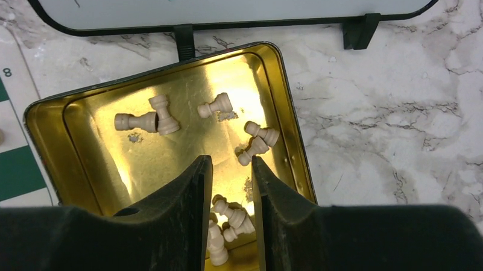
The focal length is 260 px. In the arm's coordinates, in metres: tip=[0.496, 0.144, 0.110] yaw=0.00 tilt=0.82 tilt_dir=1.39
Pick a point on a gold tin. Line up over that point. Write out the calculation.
Gold tin: pixel (110, 165)
Where the gripper would land: (217, 143)
Gap right in the image: about -0.090 m
Gap up in the image: about -0.016 m
Image right, in the arm's axes = (cos(yaw), sin(yaw)) = (cos(0.00), sin(0.00)) = (1.000, 0.000)
Image up, in the arm's axes = (-sin(yaw), cos(yaw)) = (0.000, 1.000)
Move = gap right * image right + gap up * image up = -0.090 * (1.000, 0.000) + (-0.016) * (0.000, 1.000) = (-0.090, -0.016) m
Target = tip + move = (0.496, 0.144) + (-0.090, -0.016) = (0.406, 0.128) m
Length of the move = sqrt((-0.090)^2 + (-0.016)^2) = 0.091 m
Lined up to begin with (within 0.02 m)? 0.091 >= 0.02, so no
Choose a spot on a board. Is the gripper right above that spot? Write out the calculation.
Board: pixel (17, 186)
Where the gripper would land: (217, 143)
Gap right in the image: about -0.161 m
Gap up in the image: about -0.031 m
Image right, in the arm's axes = (cos(yaw), sin(yaw)) = (cos(0.00), sin(0.00)) = (1.000, 0.000)
Image up, in the arm's axes = (-sin(yaw), cos(yaw)) = (0.000, 1.000)
Move = gap right * image right + gap up * image up = -0.161 * (1.000, 0.000) + (-0.031) * (0.000, 1.000) = (-0.161, -0.031) m
Target = tip + move = (0.496, 0.144) + (-0.161, -0.031) = (0.335, 0.113) m
Length of the move = sqrt((-0.161)^2 + (-0.031)^2) = 0.164 m
Lined up (within 0.02 m)? 0.164 >= 0.02, so no
